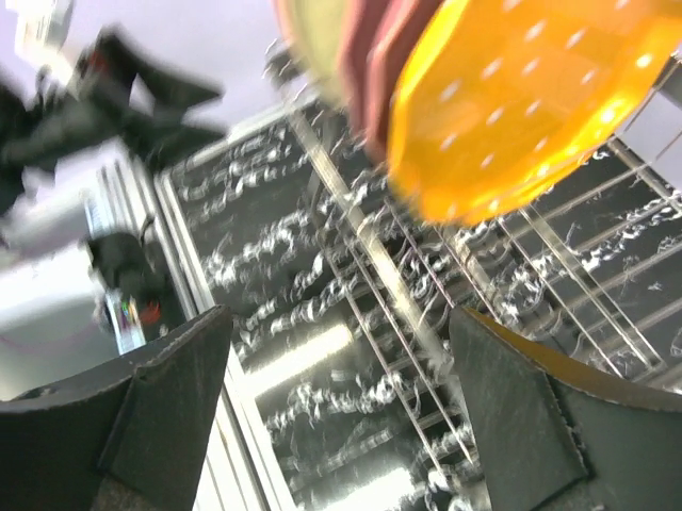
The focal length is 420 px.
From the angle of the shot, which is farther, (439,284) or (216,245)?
(216,245)

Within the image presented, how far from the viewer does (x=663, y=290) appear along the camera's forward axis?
569mm

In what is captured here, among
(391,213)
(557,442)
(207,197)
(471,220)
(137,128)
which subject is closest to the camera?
(557,442)

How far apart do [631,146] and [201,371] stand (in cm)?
76.8

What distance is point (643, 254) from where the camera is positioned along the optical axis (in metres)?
0.593

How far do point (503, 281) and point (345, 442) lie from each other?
31.9cm

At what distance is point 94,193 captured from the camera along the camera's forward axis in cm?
80.8

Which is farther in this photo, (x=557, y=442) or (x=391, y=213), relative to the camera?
(x=391, y=213)

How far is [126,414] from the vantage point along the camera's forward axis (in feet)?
0.249

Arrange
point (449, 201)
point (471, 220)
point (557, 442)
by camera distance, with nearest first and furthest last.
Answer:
point (557, 442), point (449, 201), point (471, 220)

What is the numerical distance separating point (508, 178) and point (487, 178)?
21 mm

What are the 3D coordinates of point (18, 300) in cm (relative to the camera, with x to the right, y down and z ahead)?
(-41.9, 5.2, 53.0)

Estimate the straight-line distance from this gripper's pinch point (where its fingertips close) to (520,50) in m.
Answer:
0.175

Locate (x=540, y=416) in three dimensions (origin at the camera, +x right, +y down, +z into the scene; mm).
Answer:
(38, 30, 80)

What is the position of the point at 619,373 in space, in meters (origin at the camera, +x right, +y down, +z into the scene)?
(0.357, 0.147, 0.537)

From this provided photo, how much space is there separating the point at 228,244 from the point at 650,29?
61.3cm

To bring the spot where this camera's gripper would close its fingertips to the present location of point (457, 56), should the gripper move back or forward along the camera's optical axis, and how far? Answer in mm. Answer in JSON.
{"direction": "forward", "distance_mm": 50}

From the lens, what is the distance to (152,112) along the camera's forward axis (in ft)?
1.219

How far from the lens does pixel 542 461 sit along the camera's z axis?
7.9 centimetres

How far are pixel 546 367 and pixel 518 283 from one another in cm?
56.1

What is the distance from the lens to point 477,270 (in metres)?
0.623

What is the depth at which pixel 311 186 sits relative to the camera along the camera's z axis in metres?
0.732

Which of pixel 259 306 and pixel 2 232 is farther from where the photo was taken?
pixel 2 232

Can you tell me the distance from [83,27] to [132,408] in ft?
2.453

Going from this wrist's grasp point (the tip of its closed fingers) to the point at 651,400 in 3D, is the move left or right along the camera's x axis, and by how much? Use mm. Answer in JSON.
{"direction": "right", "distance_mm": 48}

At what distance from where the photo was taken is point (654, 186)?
0.631 meters

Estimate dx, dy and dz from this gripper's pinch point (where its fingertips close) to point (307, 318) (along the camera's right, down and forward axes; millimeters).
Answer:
(-56, 70, 487)
